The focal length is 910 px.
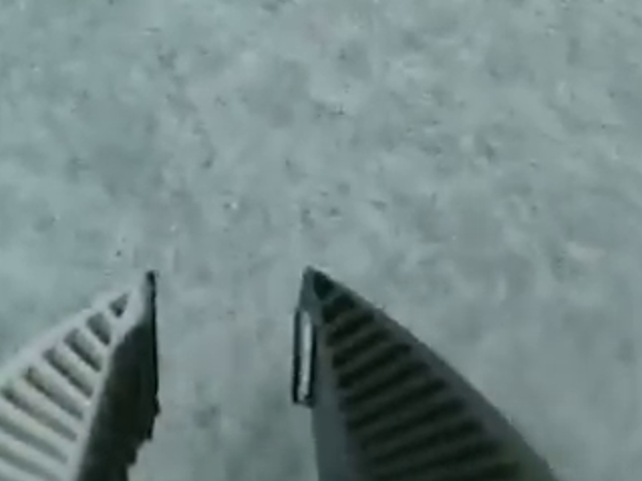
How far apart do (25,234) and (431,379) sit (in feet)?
0.325

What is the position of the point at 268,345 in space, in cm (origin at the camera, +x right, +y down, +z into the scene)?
(-1.0, 2.0, 18.3)

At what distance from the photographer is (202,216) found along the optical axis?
187 millimetres

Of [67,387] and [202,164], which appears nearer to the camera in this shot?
[67,387]

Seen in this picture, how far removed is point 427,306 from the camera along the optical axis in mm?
197

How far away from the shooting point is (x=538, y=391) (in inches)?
7.79

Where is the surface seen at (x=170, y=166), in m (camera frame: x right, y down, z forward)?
(-0.031, -0.015, 0.188)

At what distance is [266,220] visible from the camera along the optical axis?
191mm

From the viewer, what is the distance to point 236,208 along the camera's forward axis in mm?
190

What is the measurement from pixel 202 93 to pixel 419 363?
104 millimetres

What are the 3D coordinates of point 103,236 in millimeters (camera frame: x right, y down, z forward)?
(-43, -1, 179)

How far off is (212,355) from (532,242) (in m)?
0.077

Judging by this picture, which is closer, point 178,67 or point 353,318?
point 353,318

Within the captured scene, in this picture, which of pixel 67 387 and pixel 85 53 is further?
pixel 85 53

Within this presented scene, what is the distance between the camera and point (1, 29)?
0.184 metres

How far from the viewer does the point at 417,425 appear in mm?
99

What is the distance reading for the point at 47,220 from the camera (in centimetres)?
17.6

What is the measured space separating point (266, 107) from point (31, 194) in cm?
5.4

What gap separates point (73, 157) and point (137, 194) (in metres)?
0.015

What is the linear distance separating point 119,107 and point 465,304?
8.4 cm

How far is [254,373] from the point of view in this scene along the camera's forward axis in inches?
7.09
